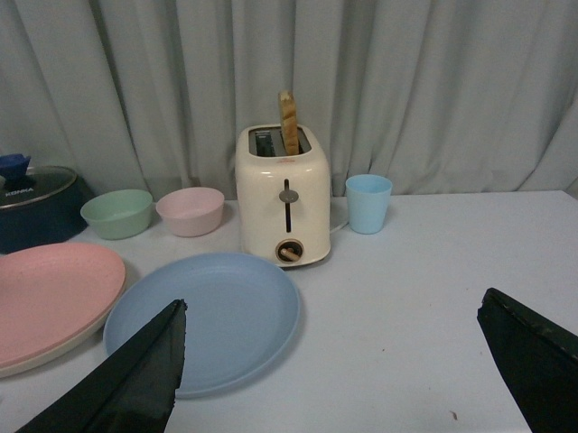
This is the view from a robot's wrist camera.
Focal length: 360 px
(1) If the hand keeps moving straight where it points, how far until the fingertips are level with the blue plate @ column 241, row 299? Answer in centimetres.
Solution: About 28.5 cm, forward only.
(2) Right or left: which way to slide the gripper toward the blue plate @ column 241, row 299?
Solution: Easy: left.
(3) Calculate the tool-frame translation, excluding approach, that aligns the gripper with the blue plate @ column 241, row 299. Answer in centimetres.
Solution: Go 7.2 cm left and 26.0 cm down.
